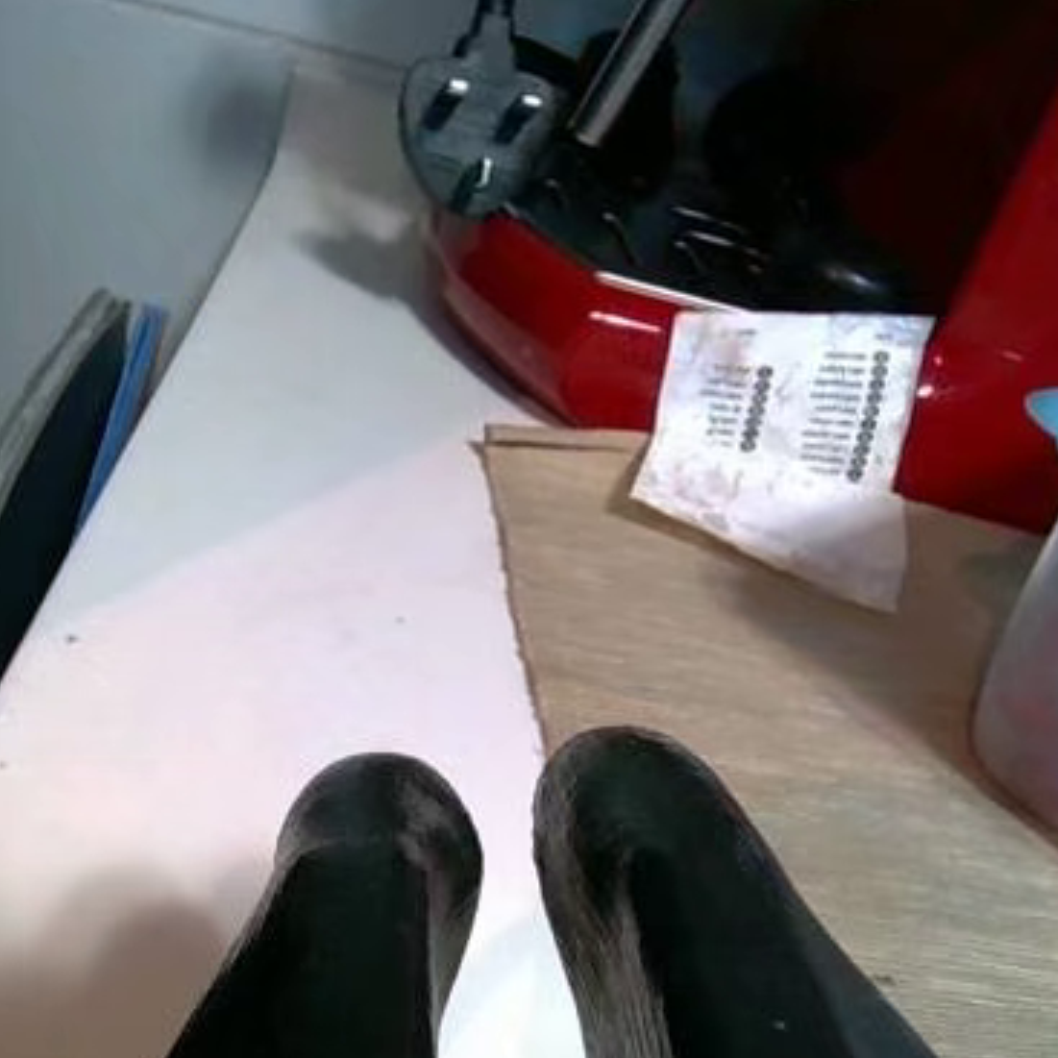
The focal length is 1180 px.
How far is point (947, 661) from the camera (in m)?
0.290
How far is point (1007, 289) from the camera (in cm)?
33.1
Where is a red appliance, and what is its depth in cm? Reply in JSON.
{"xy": [825, 283], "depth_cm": 36.0}
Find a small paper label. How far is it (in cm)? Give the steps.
Location: (782, 439)
Edges: (653, 437), (896, 463)
Size in pixels = sqrt((896 - 653)**2 + (463 - 437)**2) = 244 px
True size ~ 7.1 cm
Distance from the camera = focal length * true size / size in pixels = 1180 * 7.1 / 244 = 34.3 cm
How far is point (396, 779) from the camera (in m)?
0.101
